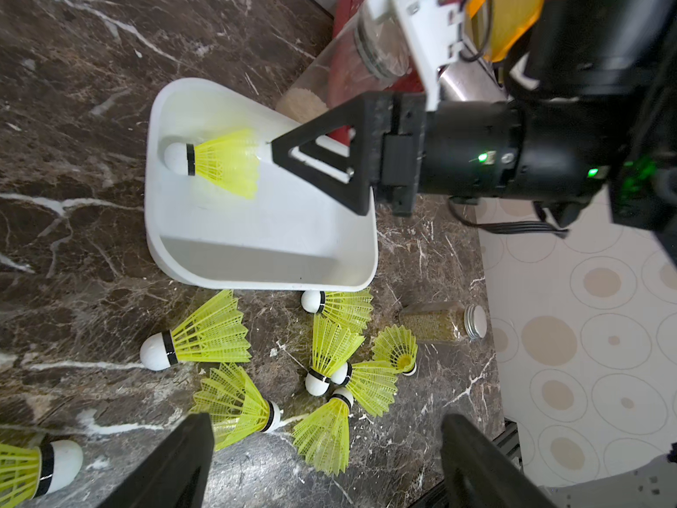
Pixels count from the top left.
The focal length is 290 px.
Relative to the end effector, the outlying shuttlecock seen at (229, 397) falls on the left.
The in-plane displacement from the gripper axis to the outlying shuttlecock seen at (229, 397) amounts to 3.5 inches to the left and 5.6 inches down.
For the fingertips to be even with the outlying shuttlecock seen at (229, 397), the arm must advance 5.1 inches.
